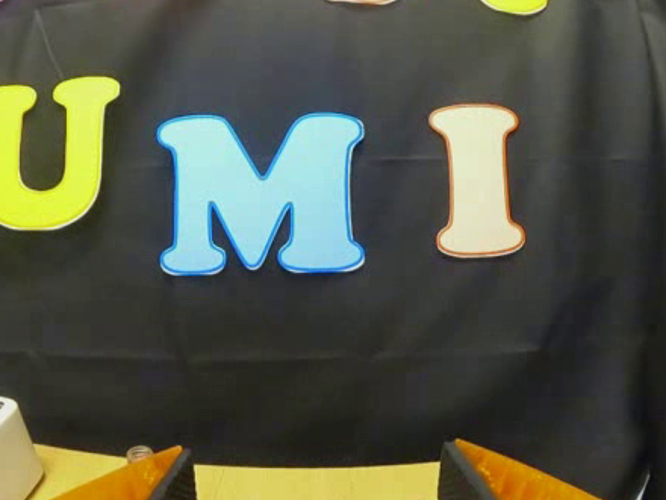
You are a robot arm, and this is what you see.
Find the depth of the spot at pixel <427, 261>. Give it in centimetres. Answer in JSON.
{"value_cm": 80.0}
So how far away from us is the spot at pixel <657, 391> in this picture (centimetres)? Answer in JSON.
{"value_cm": 70.9}
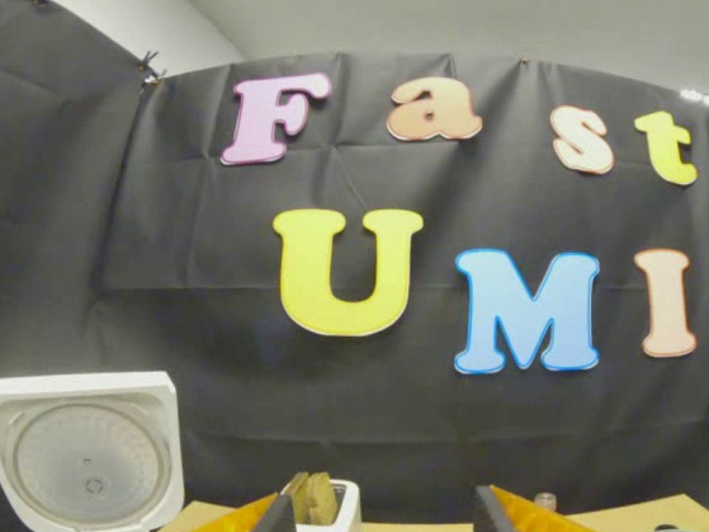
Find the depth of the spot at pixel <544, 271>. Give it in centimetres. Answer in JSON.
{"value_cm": 88.5}
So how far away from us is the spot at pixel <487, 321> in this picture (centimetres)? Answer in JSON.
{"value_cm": 87.1}
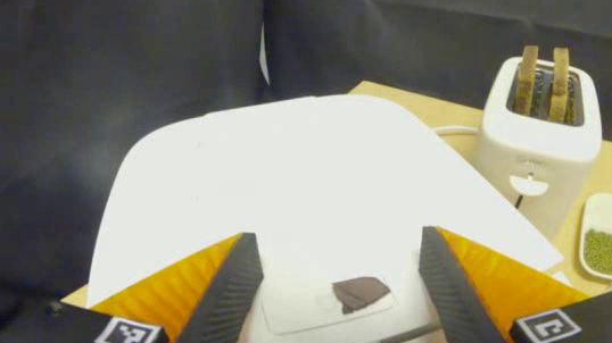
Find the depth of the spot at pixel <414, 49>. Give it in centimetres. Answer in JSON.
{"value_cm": 59.0}
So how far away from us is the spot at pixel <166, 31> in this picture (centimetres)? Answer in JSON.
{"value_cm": 53.8}
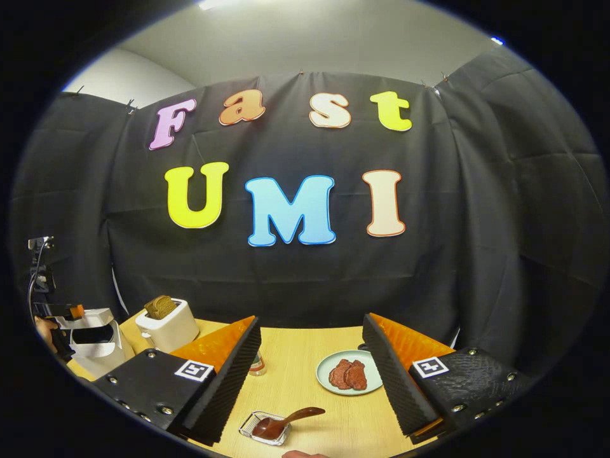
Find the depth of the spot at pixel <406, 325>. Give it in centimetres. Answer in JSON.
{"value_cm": 71.5}
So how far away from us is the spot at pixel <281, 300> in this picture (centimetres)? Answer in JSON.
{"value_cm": 76.1}
